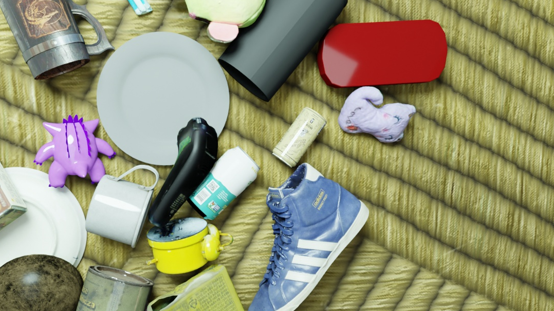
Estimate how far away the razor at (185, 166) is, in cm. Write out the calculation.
Opposite edges: (202, 118), (160, 227)
Actual span across the view ~ 15.3 cm
Apparent span = sqrt((202 - 160)**2 + (227 - 118)**2) = 117 px
Focal length ~ 470 px
Distance = focal length * actual span / apparent span = 470 * 15.3 / 117 = 61.5 cm
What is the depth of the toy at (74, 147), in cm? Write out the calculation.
Opposite edges: (35, 154), (115, 154)
Actual span across the view ~ 10.5 cm
Apparent span = 115 - 35 = 80 px
Distance = focal length * actual span / apparent span = 470 * 10.5 / 80 = 61.7 cm
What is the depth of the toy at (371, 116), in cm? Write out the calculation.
Opposite edges: (344, 102), (403, 131)
Actual span across the view ~ 9.2 cm
Apparent span = sqrt((403 - 344)**2 + (131 - 102)**2) = 66 px
Distance = focal length * actual span / apparent span = 470 * 9.2 / 66 = 65.5 cm
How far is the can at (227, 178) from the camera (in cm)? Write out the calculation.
Opposite edges: (195, 210), (249, 156)
Actual span across the view ~ 10.4 cm
Apparent span = sqrt((249 - 195)**2 + (210 - 156)**2) = 76 px
Distance = focal length * actual span / apparent span = 470 * 10.4 / 76 = 64.3 cm
